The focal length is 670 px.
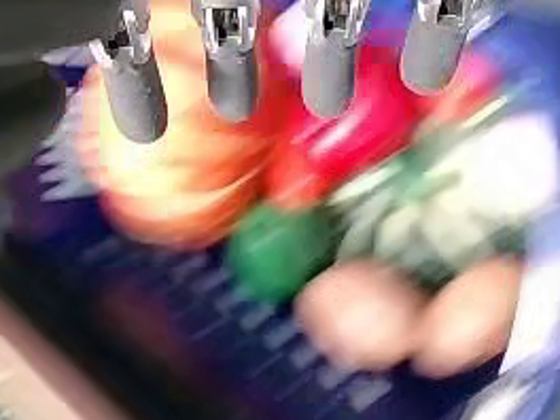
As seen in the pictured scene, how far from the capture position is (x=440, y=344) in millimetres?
483

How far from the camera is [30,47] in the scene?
58 millimetres

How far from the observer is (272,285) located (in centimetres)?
53.8

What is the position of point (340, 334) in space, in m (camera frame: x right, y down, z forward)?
(0.046, 0.095, 0.508)

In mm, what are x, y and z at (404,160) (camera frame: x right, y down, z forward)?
(93, -37, 512)

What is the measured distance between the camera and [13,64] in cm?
5.9

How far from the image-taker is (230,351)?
1.641 ft

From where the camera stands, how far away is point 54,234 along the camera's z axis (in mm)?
561

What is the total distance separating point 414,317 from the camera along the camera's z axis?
496mm

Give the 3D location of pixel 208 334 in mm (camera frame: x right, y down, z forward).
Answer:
(-55, 96, 509)

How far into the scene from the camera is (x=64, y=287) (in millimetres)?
508

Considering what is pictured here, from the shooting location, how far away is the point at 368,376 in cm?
50.6
